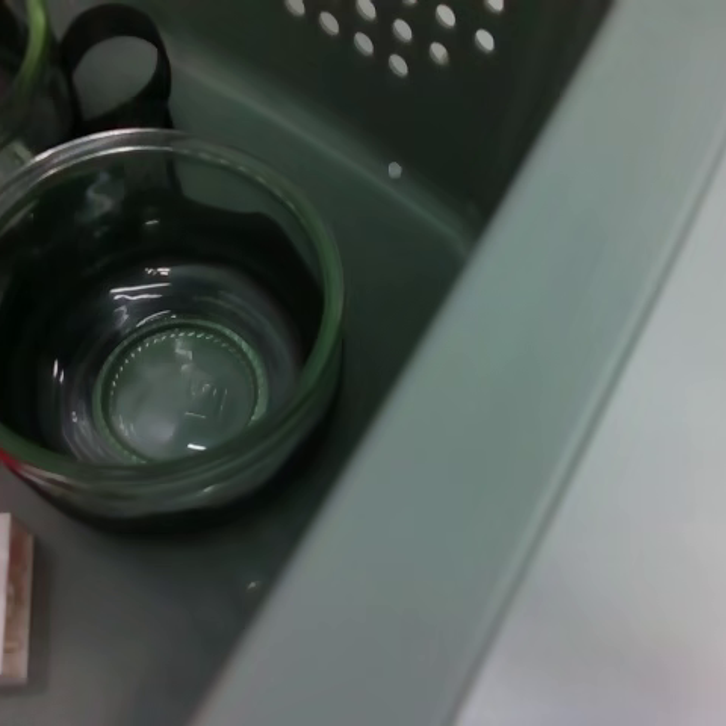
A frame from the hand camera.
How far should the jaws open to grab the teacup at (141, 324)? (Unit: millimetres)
75

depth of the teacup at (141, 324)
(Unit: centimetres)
21.3

